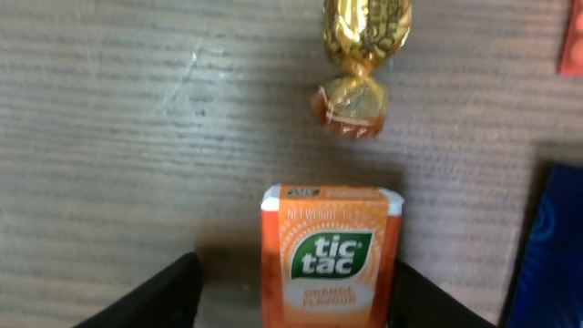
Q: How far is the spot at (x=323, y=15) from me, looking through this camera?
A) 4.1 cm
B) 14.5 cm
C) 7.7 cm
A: C) 7.7 cm
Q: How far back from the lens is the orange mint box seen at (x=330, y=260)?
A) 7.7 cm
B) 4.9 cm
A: A) 7.7 cm
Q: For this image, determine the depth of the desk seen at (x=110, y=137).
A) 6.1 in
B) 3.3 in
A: B) 3.3 in
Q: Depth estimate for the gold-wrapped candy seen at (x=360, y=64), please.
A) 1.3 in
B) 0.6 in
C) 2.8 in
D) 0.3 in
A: C) 2.8 in
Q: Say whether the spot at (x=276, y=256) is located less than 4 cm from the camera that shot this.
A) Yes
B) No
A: B) No
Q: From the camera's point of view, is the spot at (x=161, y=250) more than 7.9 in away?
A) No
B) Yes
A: A) No
